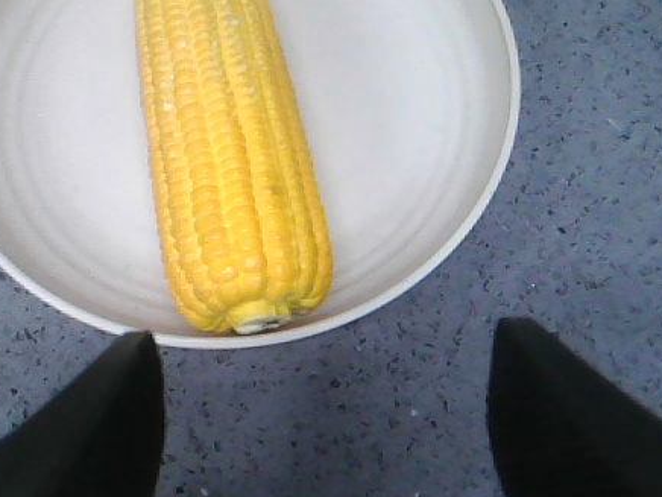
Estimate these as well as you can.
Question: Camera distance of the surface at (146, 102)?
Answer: Approx. 225 millimetres.

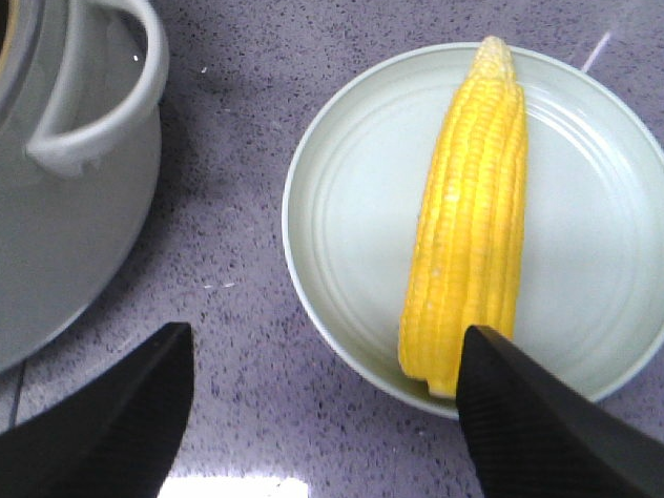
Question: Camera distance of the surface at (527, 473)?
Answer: Approx. 87 millimetres.

